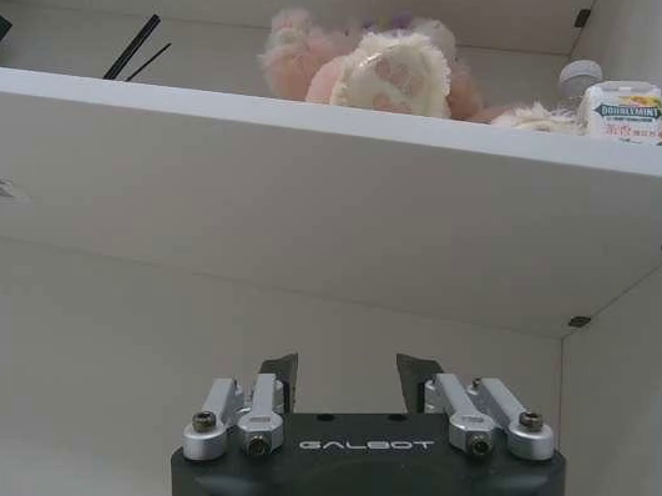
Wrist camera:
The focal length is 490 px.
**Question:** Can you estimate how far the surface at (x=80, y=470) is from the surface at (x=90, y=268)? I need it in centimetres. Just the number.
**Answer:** 18.4

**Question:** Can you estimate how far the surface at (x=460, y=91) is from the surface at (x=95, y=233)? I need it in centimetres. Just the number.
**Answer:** 34.0

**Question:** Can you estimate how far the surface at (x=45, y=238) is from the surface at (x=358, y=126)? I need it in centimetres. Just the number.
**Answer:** 37.6

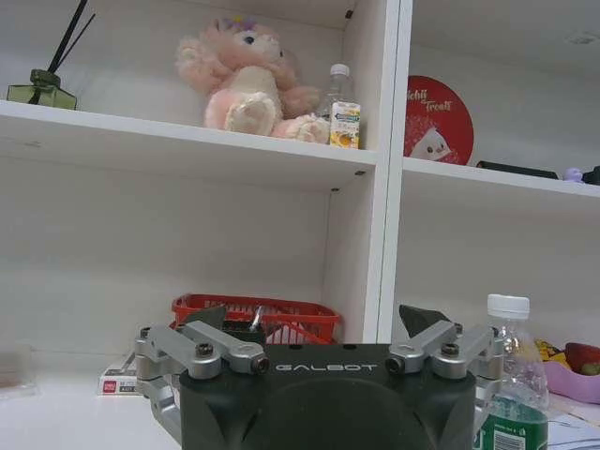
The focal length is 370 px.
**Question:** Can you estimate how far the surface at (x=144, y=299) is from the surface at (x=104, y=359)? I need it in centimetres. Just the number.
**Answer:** 11.0

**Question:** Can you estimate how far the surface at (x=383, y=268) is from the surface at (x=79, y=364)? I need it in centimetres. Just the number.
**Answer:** 47.8

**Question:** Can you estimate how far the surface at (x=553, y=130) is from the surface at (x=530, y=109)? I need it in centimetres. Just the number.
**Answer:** 7.2

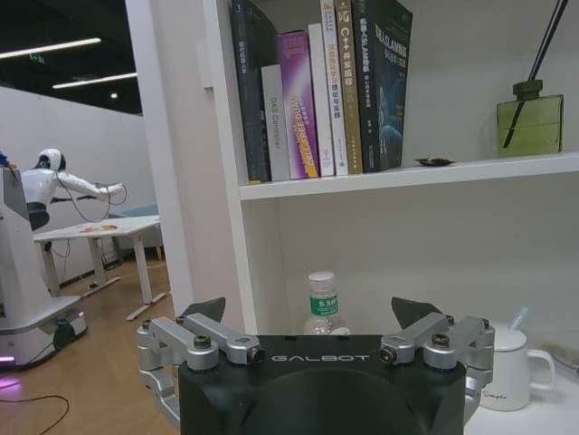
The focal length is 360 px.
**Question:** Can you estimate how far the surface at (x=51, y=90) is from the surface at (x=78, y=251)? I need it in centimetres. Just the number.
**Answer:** 235.3

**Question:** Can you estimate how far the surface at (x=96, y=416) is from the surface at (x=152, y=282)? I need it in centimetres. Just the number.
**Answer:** 213.3

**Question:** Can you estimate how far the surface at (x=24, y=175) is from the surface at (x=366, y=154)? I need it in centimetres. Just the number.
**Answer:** 275.1

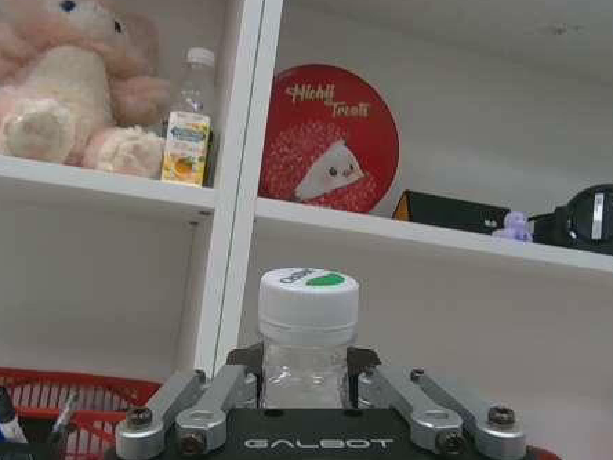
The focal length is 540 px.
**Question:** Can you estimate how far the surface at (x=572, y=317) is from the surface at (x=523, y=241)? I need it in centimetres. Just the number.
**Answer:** 31.9

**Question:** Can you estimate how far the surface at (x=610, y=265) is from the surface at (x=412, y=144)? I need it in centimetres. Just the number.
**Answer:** 31.8

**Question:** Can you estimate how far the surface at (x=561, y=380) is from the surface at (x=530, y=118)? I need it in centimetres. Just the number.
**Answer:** 41.5

